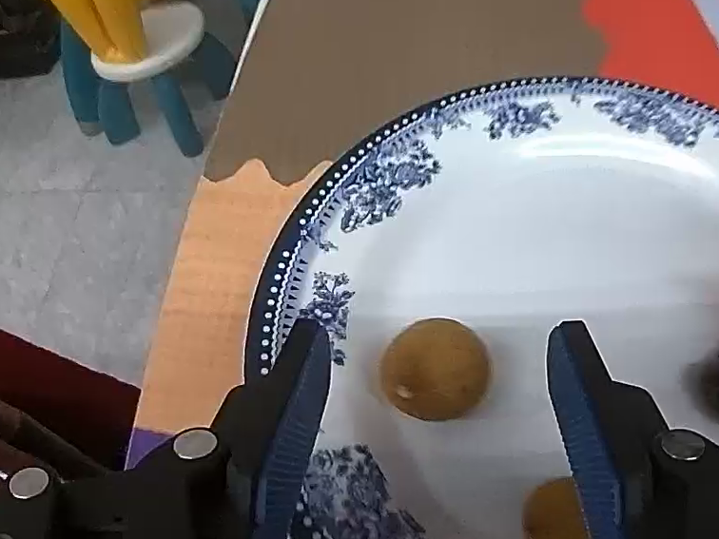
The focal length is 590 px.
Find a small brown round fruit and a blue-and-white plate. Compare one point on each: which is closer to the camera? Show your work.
Small brown round fruit: pixel (437, 371), depth ≈ 13.9 cm
Blue-and-white plate: pixel (505, 207), depth ≈ 19.6 cm
Comparison: 13.9 < 19.6
Answer: small brown round fruit
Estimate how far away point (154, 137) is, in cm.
123.1
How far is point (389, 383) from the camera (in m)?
0.143
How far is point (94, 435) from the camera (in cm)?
28.4
